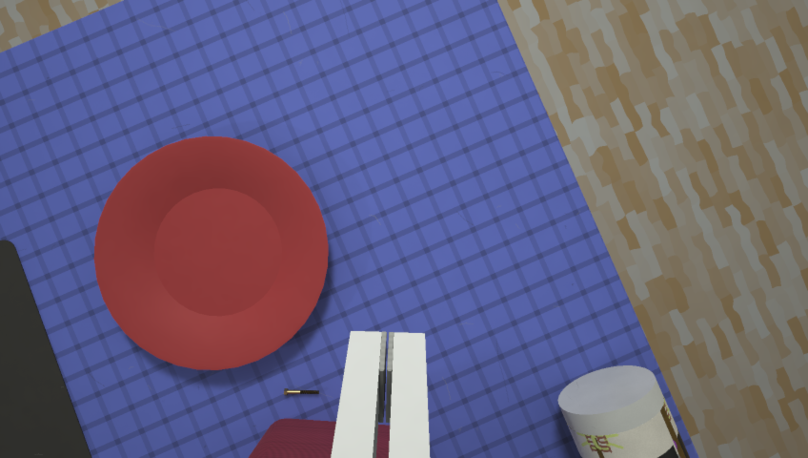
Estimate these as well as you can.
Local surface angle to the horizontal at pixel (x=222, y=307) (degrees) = 0 deg
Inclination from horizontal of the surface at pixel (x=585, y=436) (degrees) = 61 deg
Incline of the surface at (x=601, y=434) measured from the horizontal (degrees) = 38 deg
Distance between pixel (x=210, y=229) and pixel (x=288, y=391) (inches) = 6 inches
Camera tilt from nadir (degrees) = 1 deg
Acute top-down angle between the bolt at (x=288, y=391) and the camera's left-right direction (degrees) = 1 deg
